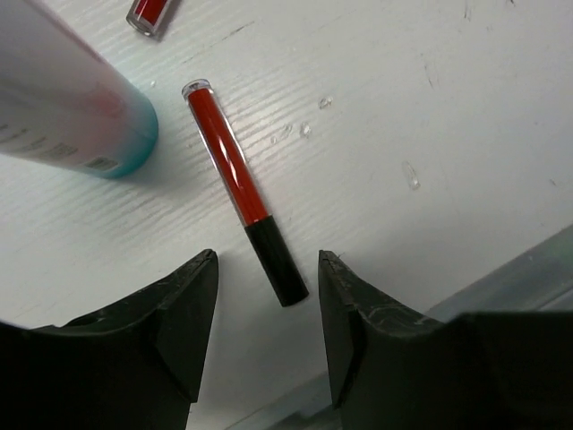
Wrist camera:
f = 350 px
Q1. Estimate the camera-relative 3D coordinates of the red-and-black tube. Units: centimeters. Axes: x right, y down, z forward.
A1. (-1.7, -1.3, 15.5)

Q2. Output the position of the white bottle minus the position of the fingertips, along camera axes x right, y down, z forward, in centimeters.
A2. (-5.3, -4.8, -5.6)

